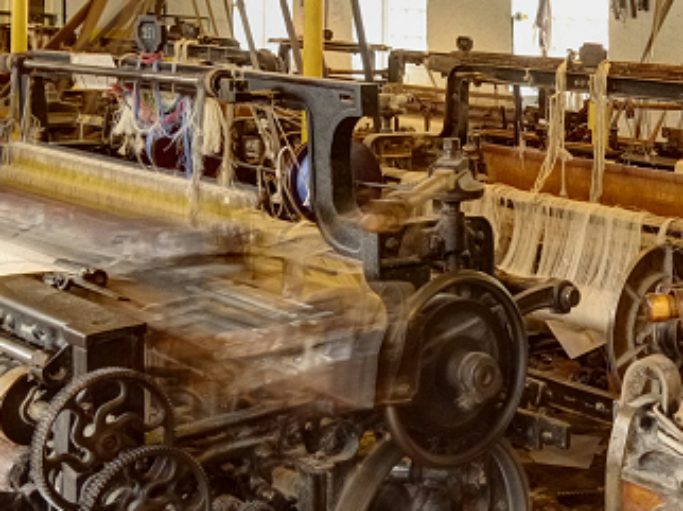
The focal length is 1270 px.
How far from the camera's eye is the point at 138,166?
3674 millimetres

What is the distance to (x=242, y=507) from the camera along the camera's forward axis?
258cm

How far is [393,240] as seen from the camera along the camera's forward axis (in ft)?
9.02

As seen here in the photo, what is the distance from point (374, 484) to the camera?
9.14 ft

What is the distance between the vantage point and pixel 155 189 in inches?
139

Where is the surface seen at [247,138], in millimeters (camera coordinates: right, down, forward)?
(-358, -443, 4810)

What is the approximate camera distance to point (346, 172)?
283 cm

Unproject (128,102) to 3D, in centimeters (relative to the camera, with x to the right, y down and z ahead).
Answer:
(-67, -48, 401)

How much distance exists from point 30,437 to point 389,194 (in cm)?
119

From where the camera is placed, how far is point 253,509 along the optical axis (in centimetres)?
259

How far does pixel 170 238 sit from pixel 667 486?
161 cm

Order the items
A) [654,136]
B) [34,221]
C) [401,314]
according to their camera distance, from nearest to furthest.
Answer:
[401,314] → [34,221] → [654,136]

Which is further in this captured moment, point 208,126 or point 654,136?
point 654,136

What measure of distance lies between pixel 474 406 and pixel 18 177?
1921mm

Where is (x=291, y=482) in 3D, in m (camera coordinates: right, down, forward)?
(-0.11, 0.49, 2.72)

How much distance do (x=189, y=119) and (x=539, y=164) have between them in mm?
2996

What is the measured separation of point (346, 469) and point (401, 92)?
551cm

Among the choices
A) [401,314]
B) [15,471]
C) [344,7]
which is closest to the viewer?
[15,471]

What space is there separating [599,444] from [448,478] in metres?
2.06

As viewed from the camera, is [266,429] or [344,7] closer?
[266,429]

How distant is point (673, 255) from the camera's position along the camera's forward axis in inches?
176

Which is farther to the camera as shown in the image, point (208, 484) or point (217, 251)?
point (217, 251)

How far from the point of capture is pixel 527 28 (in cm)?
1489
